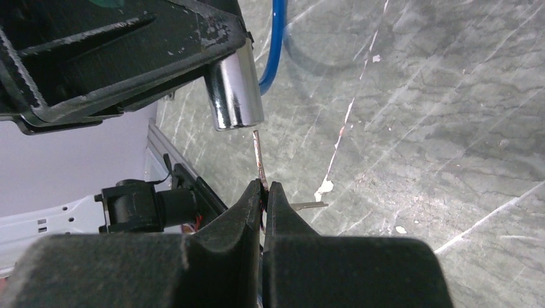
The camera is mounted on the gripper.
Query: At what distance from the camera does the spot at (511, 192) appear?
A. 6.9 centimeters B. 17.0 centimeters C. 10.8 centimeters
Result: B
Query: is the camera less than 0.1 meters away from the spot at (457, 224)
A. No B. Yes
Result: A
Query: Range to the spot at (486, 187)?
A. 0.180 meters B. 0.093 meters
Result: A
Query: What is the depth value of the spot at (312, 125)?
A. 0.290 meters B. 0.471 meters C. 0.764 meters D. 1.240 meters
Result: A
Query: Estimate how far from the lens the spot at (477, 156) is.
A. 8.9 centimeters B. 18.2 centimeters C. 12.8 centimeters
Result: B
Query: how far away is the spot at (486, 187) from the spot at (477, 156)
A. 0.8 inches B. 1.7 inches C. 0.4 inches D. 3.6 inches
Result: A
